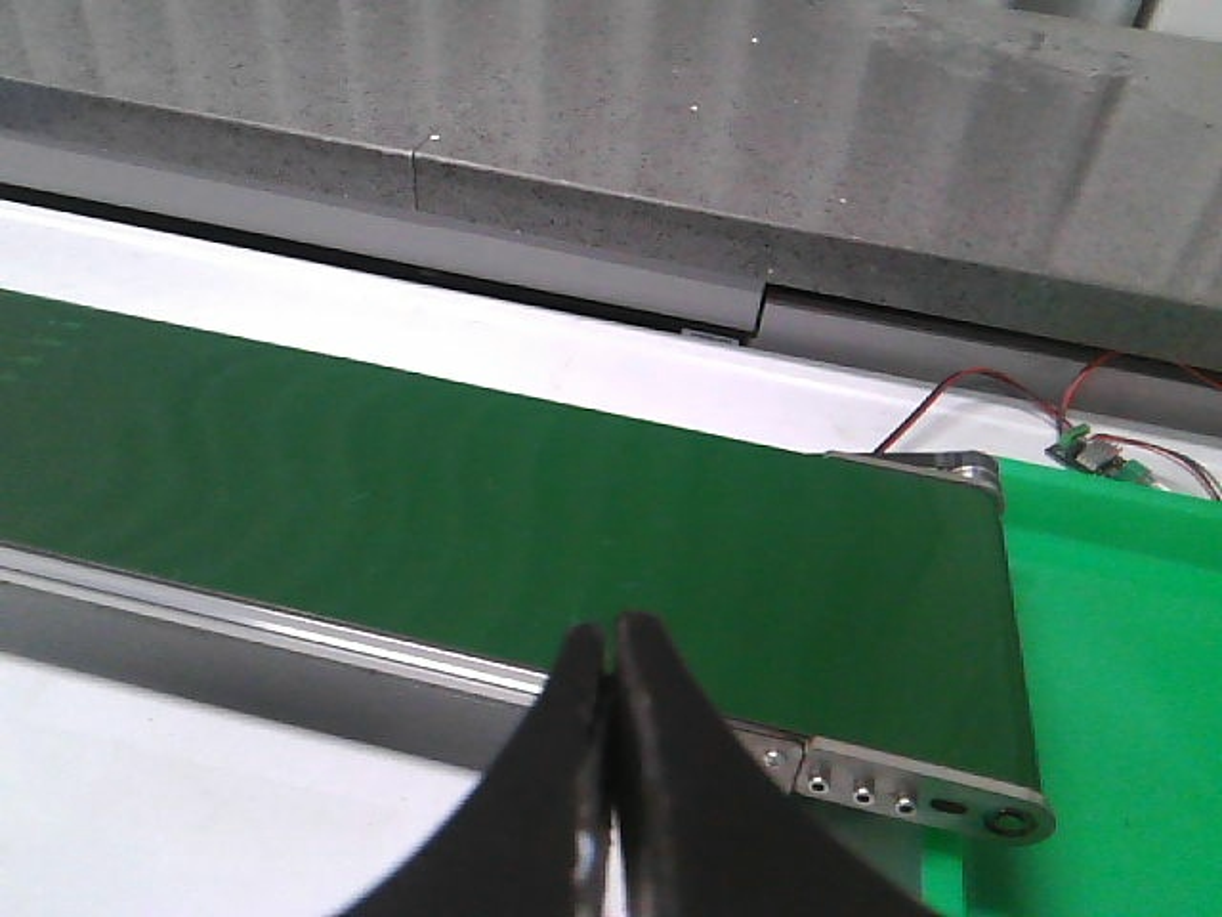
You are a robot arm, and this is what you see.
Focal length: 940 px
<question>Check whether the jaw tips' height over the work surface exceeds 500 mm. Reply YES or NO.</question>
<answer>NO.</answer>
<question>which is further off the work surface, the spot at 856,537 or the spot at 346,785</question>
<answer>The spot at 856,537.</answer>
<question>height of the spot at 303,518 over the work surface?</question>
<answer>About 70 mm.</answer>
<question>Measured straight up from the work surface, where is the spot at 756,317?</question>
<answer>About 18 mm.</answer>
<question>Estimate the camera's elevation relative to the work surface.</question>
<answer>About 340 mm.</answer>
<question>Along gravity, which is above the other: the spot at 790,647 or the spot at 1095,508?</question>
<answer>The spot at 790,647.</answer>
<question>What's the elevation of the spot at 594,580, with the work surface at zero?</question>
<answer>About 68 mm.</answer>
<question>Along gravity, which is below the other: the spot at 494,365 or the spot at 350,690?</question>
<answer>The spot at 494,365.</answer>
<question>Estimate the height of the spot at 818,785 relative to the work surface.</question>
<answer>About 54 mm.</answer>
